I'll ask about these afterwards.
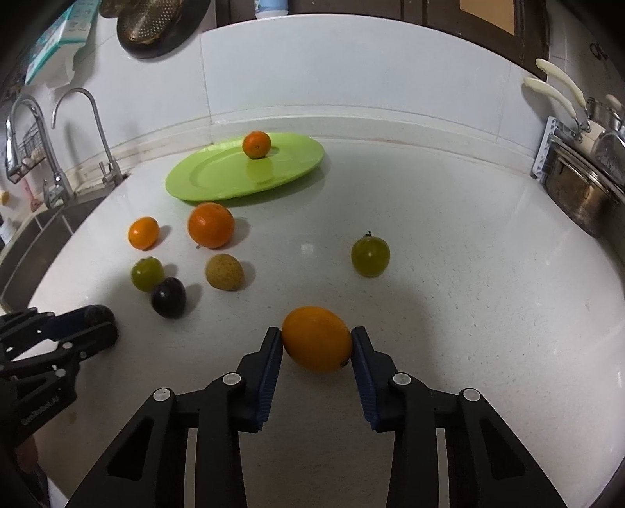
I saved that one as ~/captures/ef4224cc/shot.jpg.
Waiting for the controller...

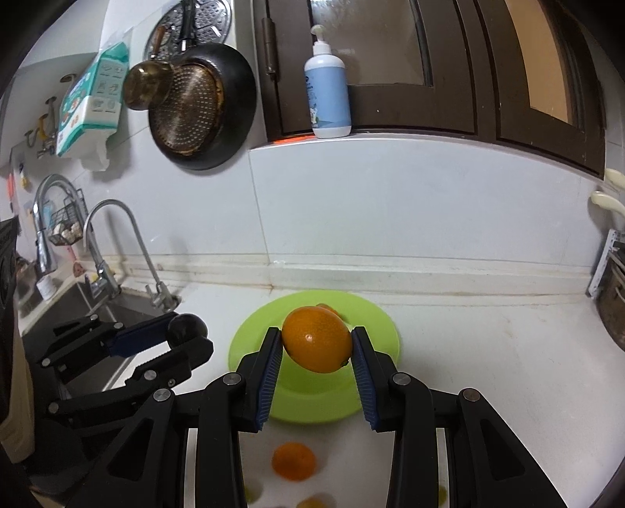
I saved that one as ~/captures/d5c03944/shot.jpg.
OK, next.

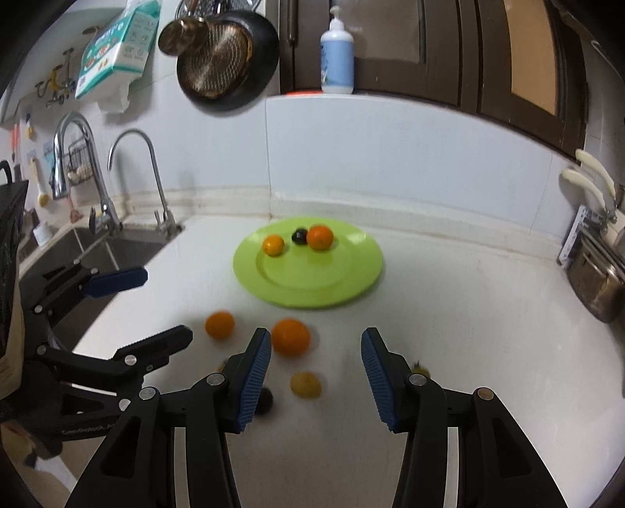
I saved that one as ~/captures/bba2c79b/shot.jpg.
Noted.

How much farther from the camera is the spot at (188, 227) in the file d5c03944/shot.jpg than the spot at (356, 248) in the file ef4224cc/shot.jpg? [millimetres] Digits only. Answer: 272
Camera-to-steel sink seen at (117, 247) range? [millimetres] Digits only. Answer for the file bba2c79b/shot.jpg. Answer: 452
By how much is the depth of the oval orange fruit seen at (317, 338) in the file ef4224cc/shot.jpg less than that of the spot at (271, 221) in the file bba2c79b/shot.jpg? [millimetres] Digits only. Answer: 374
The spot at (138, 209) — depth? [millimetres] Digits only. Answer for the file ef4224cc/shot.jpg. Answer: 255
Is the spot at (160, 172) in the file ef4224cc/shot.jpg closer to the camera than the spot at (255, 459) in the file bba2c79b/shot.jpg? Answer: no
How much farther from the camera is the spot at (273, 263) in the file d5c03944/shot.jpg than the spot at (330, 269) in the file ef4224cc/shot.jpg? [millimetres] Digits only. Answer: 251
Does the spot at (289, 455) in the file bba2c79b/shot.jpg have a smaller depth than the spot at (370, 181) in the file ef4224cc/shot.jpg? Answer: yes
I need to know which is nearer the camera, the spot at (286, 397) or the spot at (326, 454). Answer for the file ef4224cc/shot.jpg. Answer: spot at (326, 454)
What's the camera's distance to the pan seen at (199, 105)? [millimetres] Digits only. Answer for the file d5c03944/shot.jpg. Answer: 258
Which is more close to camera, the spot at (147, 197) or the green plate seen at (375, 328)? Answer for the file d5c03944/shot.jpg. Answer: green plate seen at (375, 328)
